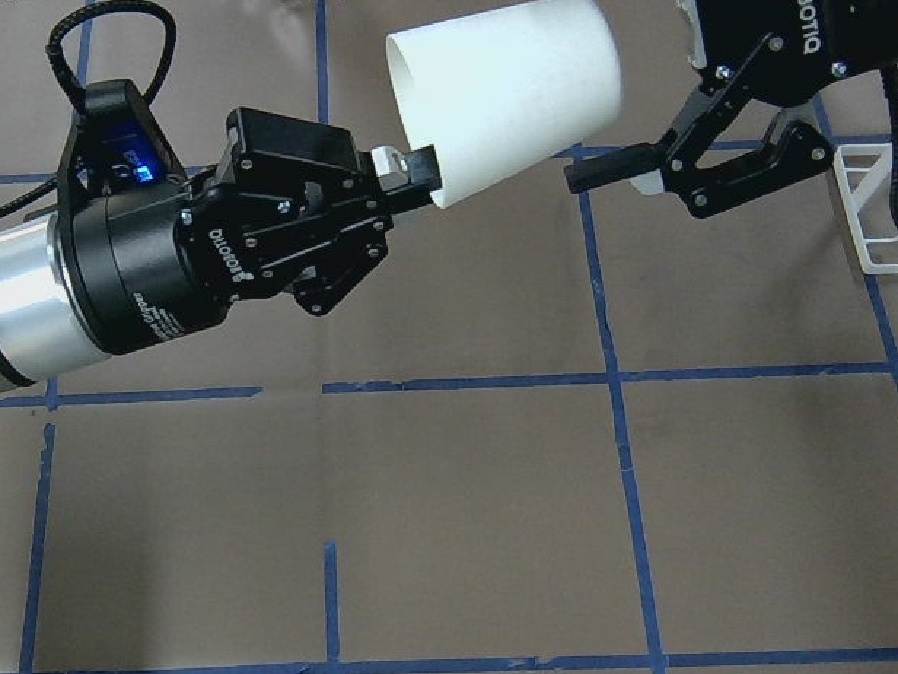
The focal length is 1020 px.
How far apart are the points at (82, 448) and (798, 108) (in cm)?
62.0
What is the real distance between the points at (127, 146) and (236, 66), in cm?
56.6
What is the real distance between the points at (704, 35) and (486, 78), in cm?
8.9
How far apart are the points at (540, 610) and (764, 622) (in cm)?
16.9
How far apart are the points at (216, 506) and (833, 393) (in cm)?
52.8
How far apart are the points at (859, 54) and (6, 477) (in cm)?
69.6
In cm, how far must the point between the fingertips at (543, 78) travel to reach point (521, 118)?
3.3
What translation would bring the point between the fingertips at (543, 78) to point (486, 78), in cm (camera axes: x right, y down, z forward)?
-2.9, 0.8, -2.6
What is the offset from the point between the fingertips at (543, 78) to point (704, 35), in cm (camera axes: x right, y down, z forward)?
5.9, -0.9, -2.4
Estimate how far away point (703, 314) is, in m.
0.897
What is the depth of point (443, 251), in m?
0.937
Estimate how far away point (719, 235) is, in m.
0.923
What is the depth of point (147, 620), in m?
0.807
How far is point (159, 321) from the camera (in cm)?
47.3
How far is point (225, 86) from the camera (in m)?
1.033
